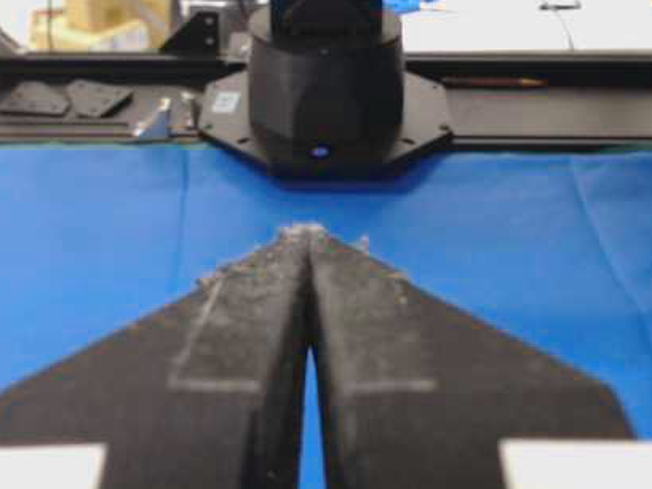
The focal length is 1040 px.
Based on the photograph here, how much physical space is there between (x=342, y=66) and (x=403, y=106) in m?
0.09

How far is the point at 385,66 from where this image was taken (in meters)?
0.78

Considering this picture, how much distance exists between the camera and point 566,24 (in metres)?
1.19

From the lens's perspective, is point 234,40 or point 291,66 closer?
point 291,66

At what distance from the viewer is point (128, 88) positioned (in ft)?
2.97

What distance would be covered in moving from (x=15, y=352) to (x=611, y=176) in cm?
45.2

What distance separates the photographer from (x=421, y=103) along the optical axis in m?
0.86

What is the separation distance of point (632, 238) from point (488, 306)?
0.14 metres

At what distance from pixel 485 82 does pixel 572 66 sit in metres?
0.08

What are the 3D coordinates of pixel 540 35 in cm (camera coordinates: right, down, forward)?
(23.9, -23.2, 115.5)

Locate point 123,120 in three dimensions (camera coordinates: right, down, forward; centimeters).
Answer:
(-16.6, -10.2, 85.1)

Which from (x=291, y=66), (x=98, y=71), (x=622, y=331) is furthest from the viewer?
(x=98, y=71)

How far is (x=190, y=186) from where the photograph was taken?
29.77 inches

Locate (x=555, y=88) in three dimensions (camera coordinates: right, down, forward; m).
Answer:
(0.208, -0.142, 0.944)

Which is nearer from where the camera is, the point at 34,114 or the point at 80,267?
the point at 80,267

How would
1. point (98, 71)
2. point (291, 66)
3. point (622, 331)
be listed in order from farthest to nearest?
point (98, 71), point (291, 66), point (622, 331)

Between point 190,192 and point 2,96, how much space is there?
246mm

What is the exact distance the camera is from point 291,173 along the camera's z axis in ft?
2.48

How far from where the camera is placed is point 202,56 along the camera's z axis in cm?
92.9

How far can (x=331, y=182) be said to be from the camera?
0.77m

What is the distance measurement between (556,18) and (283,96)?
552 millimetres

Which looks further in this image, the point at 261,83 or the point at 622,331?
the point at 261,83

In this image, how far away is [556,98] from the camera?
3.039 ft
